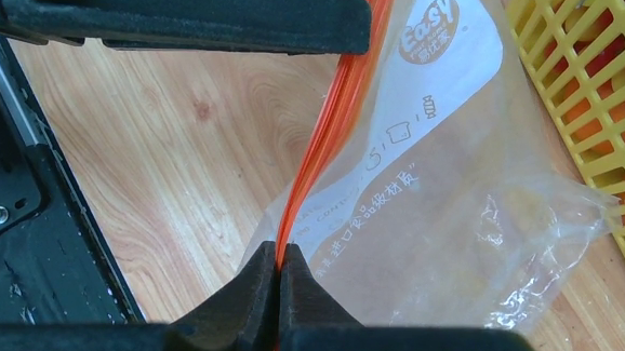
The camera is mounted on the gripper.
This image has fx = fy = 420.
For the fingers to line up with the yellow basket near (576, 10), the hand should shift 16 cm right.
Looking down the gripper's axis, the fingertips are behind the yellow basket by 15 cm.
